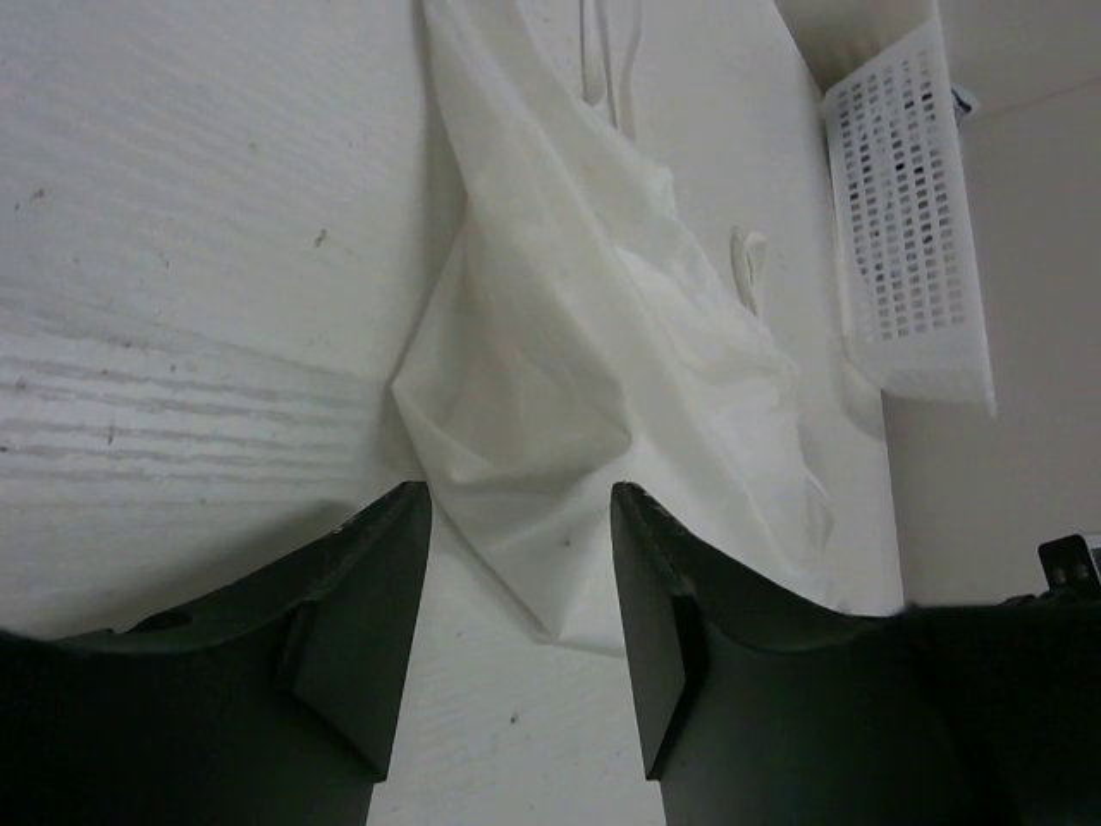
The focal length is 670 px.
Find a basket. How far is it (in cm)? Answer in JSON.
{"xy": [916, 331], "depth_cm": 55.7}
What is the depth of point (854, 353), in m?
0.603
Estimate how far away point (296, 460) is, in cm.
14.4
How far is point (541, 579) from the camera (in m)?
0.192
